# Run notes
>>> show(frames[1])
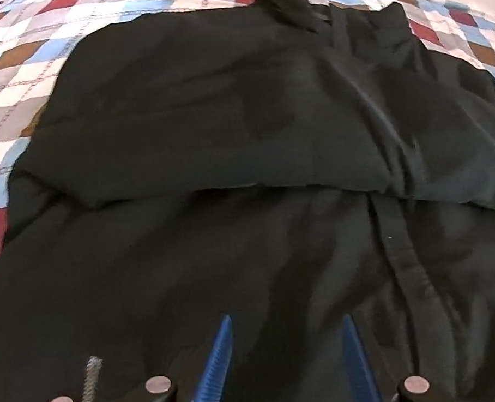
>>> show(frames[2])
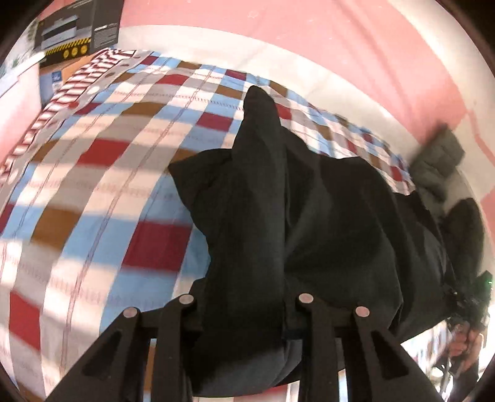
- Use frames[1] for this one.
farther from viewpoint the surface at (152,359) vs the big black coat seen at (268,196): the big black coat seen at (268,196)
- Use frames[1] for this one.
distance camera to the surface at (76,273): 153 mm
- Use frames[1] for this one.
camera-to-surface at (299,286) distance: 159 mm
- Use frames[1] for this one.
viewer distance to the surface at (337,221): 189 mm
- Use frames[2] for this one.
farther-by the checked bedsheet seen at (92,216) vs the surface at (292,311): 107 mm
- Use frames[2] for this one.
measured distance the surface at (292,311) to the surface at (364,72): 807 mm
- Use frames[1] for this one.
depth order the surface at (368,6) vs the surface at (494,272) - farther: the surface at (368,6)
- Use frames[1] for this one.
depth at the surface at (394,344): 140 mm
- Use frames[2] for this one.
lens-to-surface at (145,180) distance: 243 mm
